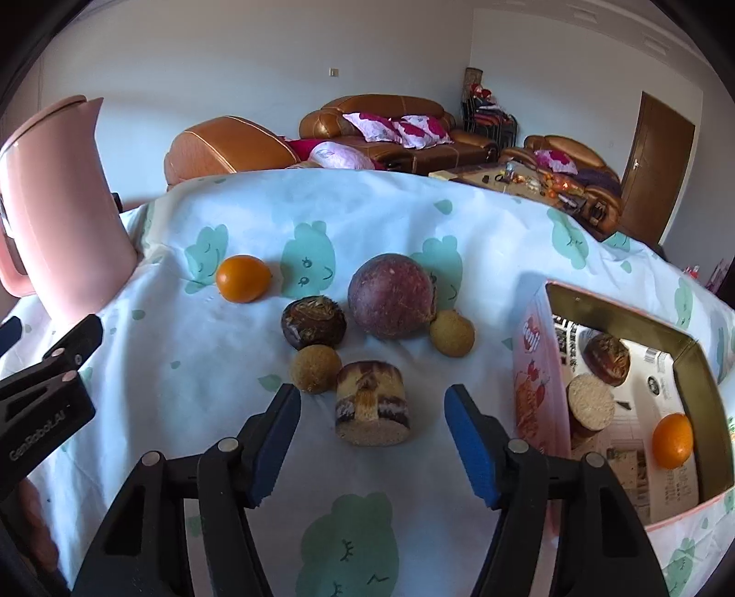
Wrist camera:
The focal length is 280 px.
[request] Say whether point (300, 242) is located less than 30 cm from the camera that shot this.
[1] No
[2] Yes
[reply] 2
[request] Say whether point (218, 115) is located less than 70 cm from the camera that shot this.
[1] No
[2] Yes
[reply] 1
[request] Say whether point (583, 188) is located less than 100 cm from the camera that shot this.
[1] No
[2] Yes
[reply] 1
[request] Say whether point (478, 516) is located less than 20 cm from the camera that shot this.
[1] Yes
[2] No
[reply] 1
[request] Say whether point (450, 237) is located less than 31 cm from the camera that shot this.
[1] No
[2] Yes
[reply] 2
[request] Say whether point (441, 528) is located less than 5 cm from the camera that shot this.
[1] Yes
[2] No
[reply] 2
